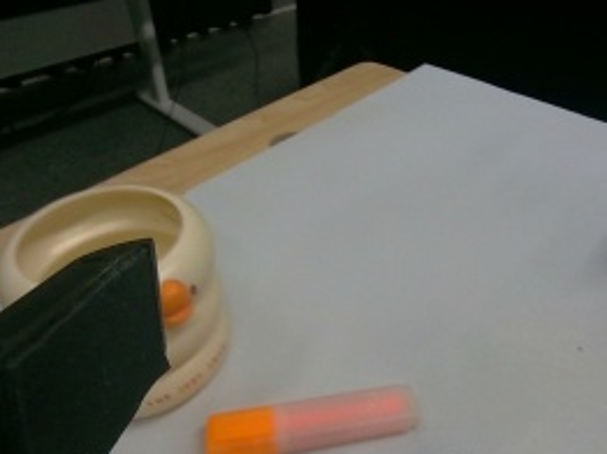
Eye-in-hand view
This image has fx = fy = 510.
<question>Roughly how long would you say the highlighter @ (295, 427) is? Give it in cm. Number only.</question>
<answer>11.4</answer>
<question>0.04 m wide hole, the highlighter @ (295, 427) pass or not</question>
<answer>yes</answer>
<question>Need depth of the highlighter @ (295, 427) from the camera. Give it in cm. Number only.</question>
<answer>26.8</answer>
